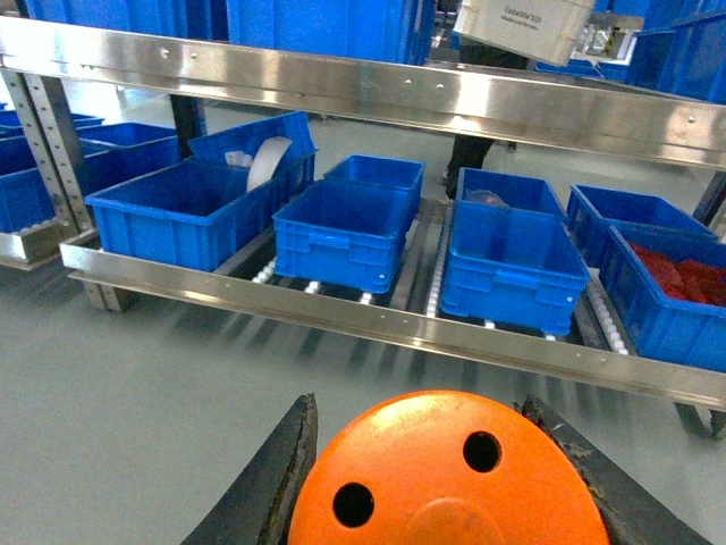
**How far is the orange cap located at column 448, row 477 away from the spot at column 674, row 250 (cm)?**
167.2 cm

**Give me the depth of the orange cap located at column 448, row 477. In cm, please.**
6.6 cm

**Please compare the spot at column 560, row 282 and the spot at column 591, row 217 and say which is nearer to the camera.**
the spot at column 560, row 282

**Checking: how far is the spot at column 381, row 517 from my camera right now (cm)?**
6.4 cm

**hey which is further back, the spot at column 674, row 250 or the spot at column 144, row 25**
the spot at column 674, row 250

**Estimate the camera's range to the spot at column 616, row 358. In cm, please.**
105.1 cm

**Quick one: depth of the spot at column 218, row 44 (cm)?**
82.4 cm

